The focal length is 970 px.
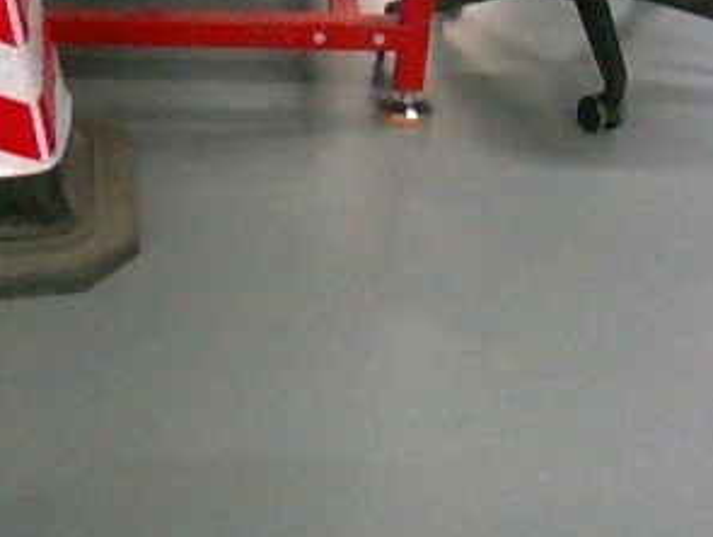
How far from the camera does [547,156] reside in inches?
52.79

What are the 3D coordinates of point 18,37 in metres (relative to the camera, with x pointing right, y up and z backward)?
(-0.348, 0.237, -0.949)

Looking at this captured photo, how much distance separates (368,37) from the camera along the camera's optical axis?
1313mm

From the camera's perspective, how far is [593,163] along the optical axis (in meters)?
1.329

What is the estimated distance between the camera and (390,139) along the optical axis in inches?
53.35

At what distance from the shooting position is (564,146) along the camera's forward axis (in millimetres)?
1363

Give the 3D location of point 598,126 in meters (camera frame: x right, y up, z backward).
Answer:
(0.336, 0.201, -1.393)

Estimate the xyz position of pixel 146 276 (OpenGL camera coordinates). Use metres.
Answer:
(-0.234, -0.010, -1.062)

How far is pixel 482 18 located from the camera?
1738 millimetres

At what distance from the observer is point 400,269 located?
3.639 feet

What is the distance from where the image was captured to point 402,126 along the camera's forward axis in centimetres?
138.5

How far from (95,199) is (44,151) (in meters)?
0.120

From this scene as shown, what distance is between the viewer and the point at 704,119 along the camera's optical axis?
57.33 inches
